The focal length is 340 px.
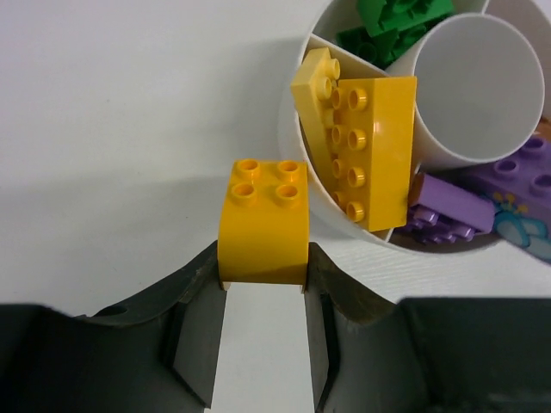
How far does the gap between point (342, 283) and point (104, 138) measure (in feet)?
0.669

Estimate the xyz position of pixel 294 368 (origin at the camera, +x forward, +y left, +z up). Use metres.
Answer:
(0.246, -0.012, -0.116)

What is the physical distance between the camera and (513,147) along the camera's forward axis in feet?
0.448

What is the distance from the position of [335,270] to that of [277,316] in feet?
0.496

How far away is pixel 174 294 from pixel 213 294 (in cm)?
2.8

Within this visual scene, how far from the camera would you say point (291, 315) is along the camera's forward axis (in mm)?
245

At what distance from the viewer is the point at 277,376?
0.801 feet

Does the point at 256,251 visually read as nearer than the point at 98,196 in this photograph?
Yes

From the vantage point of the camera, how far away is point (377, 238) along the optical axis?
0.156 meters

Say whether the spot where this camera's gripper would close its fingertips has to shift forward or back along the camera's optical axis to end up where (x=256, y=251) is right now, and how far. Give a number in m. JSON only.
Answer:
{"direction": "back", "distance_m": 0.034}

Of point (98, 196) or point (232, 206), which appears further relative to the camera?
point (98, 196)

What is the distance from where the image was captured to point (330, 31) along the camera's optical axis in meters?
0.189

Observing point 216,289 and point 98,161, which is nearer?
point 216,289

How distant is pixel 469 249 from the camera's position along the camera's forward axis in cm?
16.2

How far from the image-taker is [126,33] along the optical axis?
230 mm

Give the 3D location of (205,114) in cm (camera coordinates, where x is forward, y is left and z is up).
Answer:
(23.7, 5.1, 6.8)

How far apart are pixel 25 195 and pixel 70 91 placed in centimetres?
7.6

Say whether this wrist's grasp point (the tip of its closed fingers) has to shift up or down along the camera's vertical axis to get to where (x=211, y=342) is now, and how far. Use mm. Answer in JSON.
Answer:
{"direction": "down", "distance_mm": 27}

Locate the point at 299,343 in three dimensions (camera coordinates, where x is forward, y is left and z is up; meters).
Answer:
(0.246, -0.016, -0.097)

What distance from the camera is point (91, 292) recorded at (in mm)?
228

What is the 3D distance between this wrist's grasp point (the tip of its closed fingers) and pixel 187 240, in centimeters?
10.3

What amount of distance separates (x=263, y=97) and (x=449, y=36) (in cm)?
12.8

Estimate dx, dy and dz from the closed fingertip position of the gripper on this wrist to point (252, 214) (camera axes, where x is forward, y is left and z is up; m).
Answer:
(-0.030, 0.003, 0.015)

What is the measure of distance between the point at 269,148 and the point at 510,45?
0.148m

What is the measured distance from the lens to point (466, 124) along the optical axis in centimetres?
16.3
